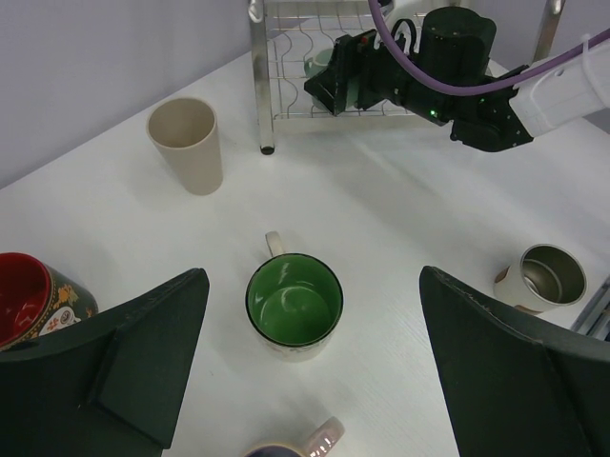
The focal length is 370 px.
(1) If I pad the canvas so the beige tumbler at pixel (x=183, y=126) ends up centred, which side needs the extra padding, left or right?
(A) right
(B) left
Solution: (B) left
(2) After a 180-degree roll of the camera about its lens axis, is the glossy green-lined mug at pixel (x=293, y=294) pictured to the right or left of the beige tumbler?
(A) right
(B) left
Solution: (B) left
(3) Taking image rows numbered from the bottom, is the row of the glossy green-lined mug minus the row of the beige tumbler positive or negative?
(A) negative
(B) positive
Solution: (A) negative
(4) Rotating the picture 90 degrees counterclockwise, which would sit farther right, the beige tumbler or the glossy green-lined mug?
(A) the glossy green-lined mug
(B) the beige tumbler
Solution: (A) the glossy green-lined mug
